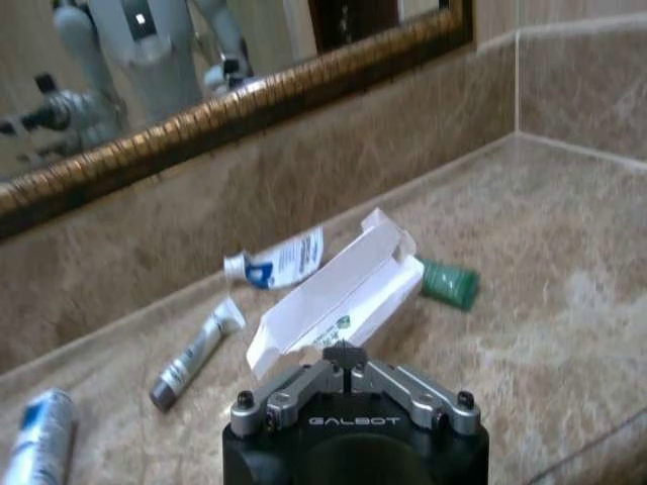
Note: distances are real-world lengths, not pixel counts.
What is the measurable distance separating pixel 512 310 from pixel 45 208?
1.754ft

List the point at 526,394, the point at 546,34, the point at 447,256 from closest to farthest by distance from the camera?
the point at 526,394, the point at 447,256, the point at 546,34

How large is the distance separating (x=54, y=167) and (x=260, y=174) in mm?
247

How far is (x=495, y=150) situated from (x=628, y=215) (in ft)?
0.748

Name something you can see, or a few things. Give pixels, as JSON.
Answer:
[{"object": "packet", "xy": [338, 293]}]

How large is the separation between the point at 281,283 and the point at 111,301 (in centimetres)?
25.0

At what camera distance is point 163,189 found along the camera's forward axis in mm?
443

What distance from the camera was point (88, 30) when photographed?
106.1 cm

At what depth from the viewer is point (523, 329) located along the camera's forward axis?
0.278 m

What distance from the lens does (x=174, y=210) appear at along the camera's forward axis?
45.4cm

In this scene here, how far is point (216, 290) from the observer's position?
0.464m

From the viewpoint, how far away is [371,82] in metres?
0.479

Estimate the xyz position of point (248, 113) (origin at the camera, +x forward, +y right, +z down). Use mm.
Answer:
(439, -104, -136)

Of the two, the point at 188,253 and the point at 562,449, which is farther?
the point at 188,253

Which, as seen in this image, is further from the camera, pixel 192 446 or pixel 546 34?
pixel 546 34

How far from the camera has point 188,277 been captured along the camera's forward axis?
0.484 meters

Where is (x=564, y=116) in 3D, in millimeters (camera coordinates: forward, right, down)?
(479, 350, -146)

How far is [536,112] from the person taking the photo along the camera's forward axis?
1.716 ft
